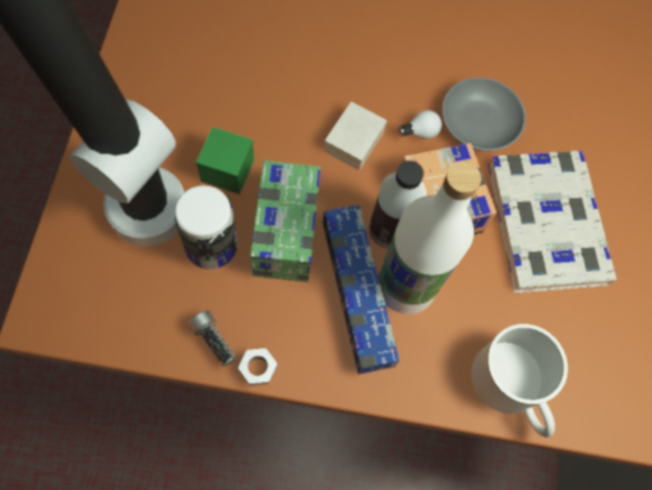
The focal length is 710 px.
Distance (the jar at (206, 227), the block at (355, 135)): 26.0 centimeters
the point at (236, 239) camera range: 88.1 centimeters
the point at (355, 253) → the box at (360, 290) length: 4.8 centimeters
